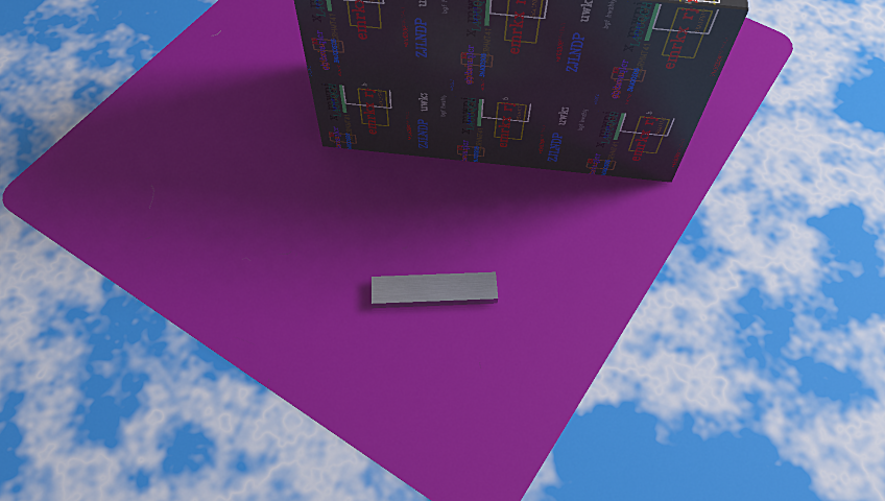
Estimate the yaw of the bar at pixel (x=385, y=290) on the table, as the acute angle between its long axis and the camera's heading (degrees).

86°

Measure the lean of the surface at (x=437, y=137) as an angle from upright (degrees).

0°

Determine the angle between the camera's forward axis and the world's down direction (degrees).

30°

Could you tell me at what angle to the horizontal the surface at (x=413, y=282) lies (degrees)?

0°

